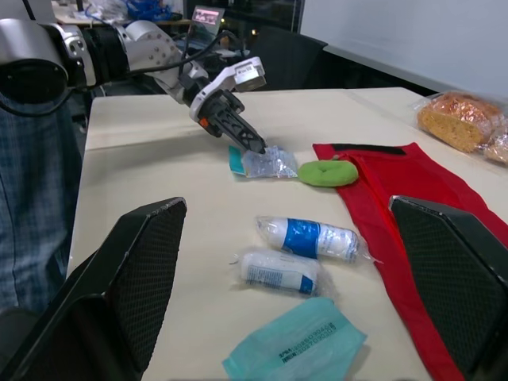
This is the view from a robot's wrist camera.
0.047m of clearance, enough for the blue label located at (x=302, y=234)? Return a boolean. true
